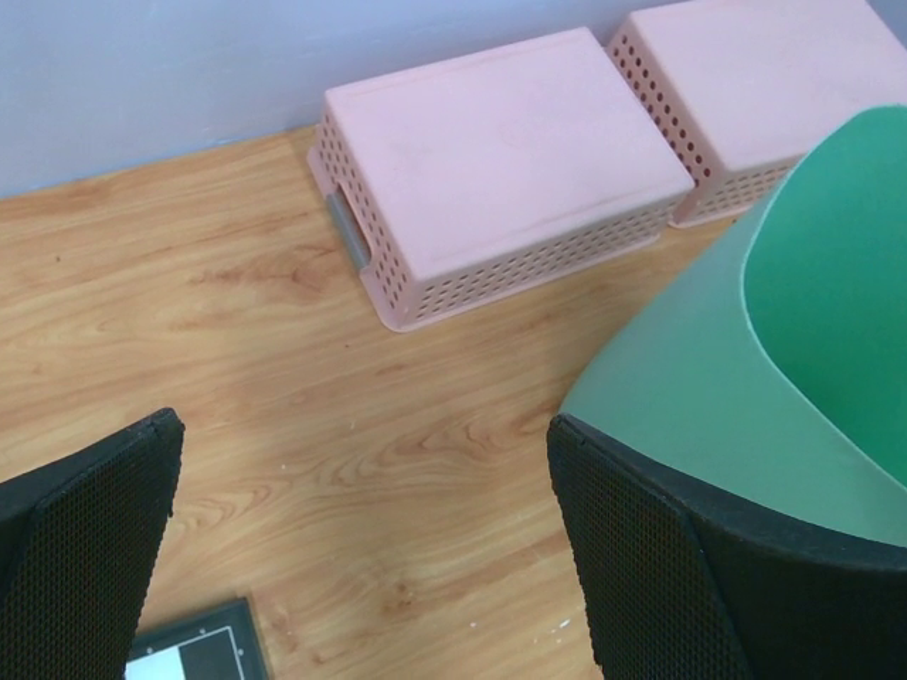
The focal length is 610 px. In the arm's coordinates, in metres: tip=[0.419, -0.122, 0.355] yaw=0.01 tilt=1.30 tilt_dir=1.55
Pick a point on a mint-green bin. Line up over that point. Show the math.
Mint-green bin: pixel (773, 378)
Going straight down, the gripper lands at: (325, 557)
Error right in the picture ≈ 0.184 m
Error up in the picture ≈ 0.053 m
Picture right, in the arm's axes = (cos(yaw), sin(yaw)) = (cos(0.01), sin(0.01)) = (1.000, 0.010)
Picture up, in the arm's axes = (-sin(yaw), cos(yaw)) = (-0.010, 1.000)
Move = error right * picture right + error up * picture up = 0.184 * (1.000, 0.010) + 0.053 * (-0.010, 1.000) = (0.183, 0.055) m
New position = tip + move = (0.419, -0.122) + (0.183, 0.055) = (0.602, -0.067) m
Distance to move = sqrt(0.183^2 + 0.055^2) = 0.191 m
Lined up before the move (within 0.02 m)? 0.191 >= 0.02, so no
